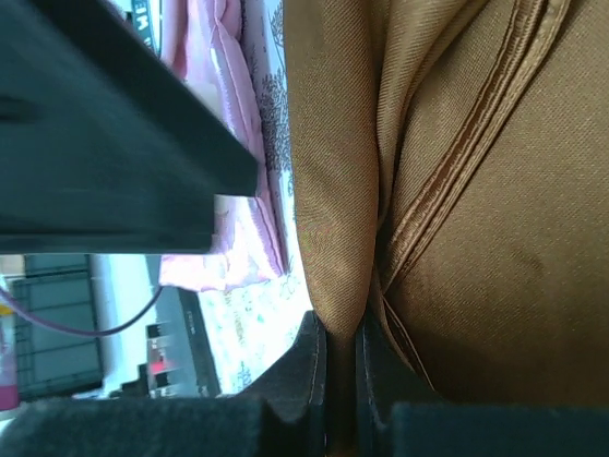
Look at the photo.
the cloth seen at (524, 218) L/R: right
